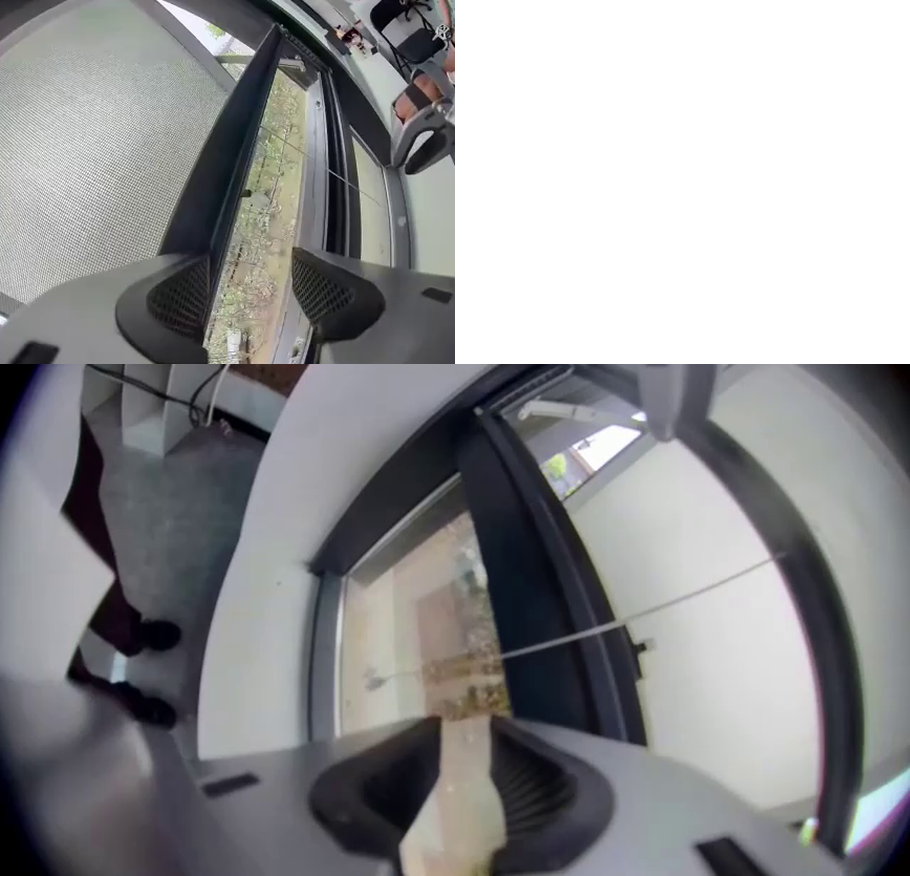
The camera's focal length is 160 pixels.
<question>In three-dimensional space, how far apart are the spot at pixel (175,73) and the spot at pixel (164,109)? (in centimeters)</question>
<answer>13.9</answer>
<question>Let me check the distance from the spot at pixel (348,93) to the spot at pixel (152,81). (in centimeters)</question>
<answer>62.9</answer>
<question>Say the depth of the spot at pixel (152,81). (in centimeters)</question>
<answer>36.4</answer>
<question>How far away does the spot at pixel (167,73) sit from the point where this was shot? (in centimeters)</question>
<answer>39.5</answer>
<question>Looking at this photo, what's the depth of the spot at pixel (164,109)? (in centimeters)</question>
<answer>38.3</answer>
<question>If I'm looking through this camera, how far away is the spot at pixel (383,259)? (in centimeters)</question>
<answer>48.3</answer>
<question>does the spot at pixel (348,93) sit further than 70 centimeters away from the lens
(yes/no)</question>
<answer>no</answer>
